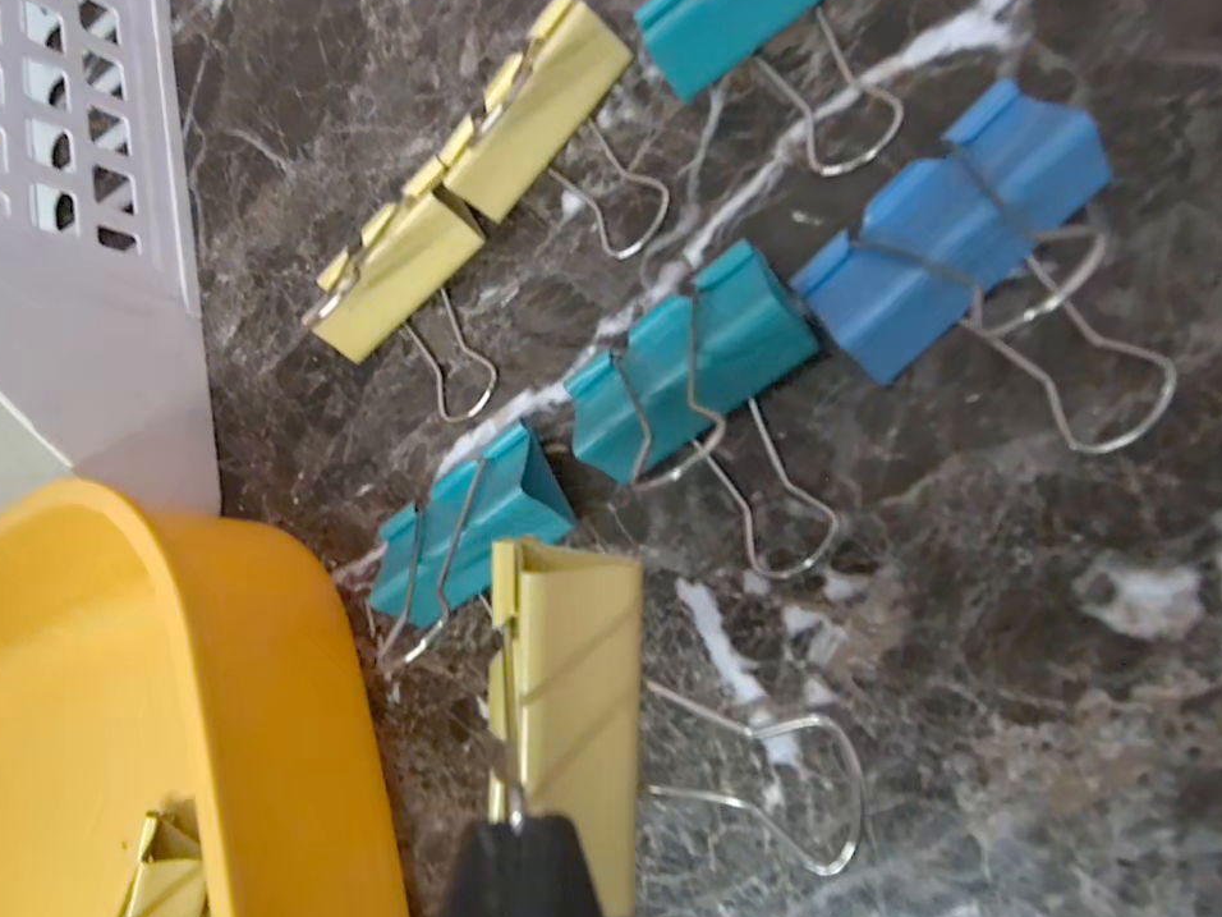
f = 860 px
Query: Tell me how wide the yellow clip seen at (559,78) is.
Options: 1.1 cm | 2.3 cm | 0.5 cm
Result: 2.3 cm
